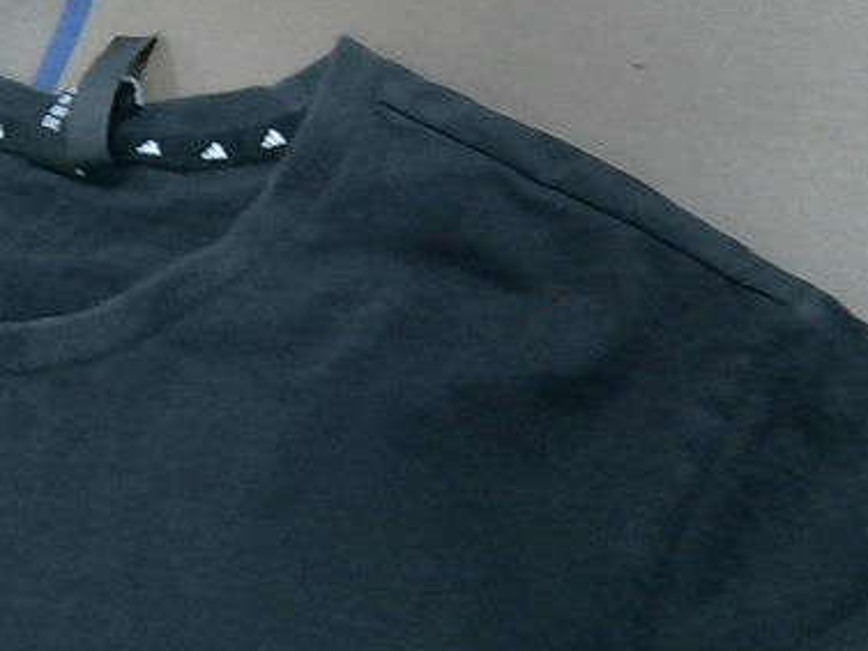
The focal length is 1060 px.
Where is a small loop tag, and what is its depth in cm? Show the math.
Pixel: (109, 88)
Endpoints: (78, 86), (136, 108)
Span in pixels = √((136 − 78)² + (108 − 86)²) = 62 px
Real span ≈ 1.9 cm
Distance from the camera = focal length × real span ÷ span in pixels = 1060 × 1.9 ÷ 62 = 32.5 cm
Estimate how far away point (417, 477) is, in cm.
26.8
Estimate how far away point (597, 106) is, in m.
0.30
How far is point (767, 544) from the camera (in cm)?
24.2
